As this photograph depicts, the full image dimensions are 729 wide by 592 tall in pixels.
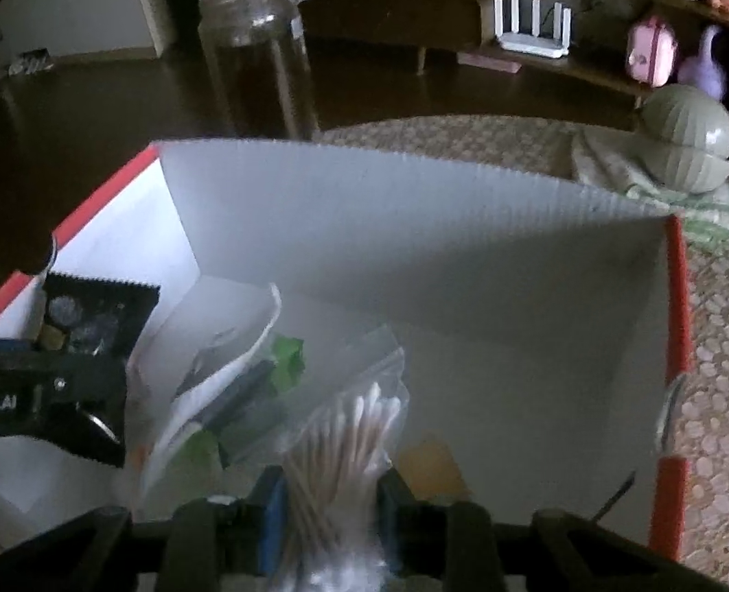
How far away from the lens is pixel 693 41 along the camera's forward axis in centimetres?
116.8

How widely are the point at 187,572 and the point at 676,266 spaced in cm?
18.2

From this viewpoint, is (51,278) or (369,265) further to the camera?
(369,265)

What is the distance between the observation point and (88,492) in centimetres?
22.6

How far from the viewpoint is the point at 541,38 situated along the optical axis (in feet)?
5.053

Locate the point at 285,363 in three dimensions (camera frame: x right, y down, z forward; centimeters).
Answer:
(-3.6, 3.1, 22.9)

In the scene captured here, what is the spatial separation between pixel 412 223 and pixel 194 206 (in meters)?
0.138

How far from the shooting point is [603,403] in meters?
0.243

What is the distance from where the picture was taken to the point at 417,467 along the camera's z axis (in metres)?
0.184

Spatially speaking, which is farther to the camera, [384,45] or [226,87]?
[384,45]

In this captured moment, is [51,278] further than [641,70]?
No

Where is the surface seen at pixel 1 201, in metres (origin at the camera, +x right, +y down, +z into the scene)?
(-1.503, -0.450, 1.731)

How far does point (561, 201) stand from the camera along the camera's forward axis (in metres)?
0.207

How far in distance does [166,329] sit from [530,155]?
33.2cm

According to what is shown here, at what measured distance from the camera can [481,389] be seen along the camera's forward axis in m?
0.259

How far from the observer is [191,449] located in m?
0.186

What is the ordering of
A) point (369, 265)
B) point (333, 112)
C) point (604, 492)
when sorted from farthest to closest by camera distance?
point (333, 112), point (369, 265), point (604, 492)

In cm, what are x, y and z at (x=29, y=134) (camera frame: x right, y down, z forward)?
(-175.7, -93.3, 222.4)

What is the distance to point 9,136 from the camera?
231.3cm

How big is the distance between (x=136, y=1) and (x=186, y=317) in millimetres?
2831

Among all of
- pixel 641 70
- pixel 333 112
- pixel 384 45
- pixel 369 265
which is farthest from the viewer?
pixel 384 45

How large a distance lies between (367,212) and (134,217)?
0.135m

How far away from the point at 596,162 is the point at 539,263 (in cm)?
22.6
